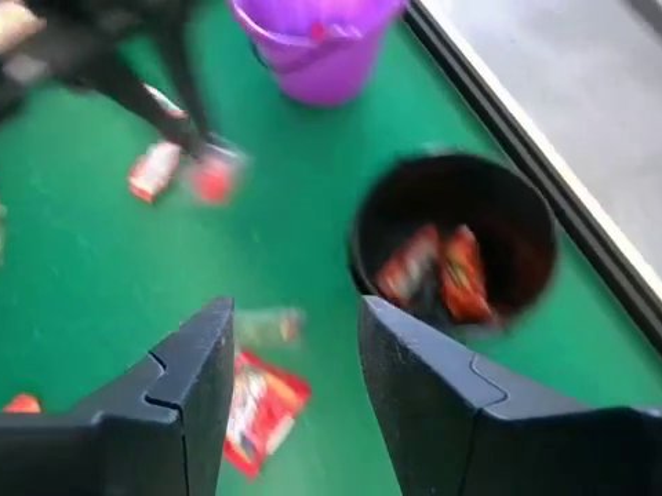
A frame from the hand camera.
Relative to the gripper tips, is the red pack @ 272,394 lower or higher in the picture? lower
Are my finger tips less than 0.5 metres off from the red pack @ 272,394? yes
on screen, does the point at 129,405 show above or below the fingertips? below
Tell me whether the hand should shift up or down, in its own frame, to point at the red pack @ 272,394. down
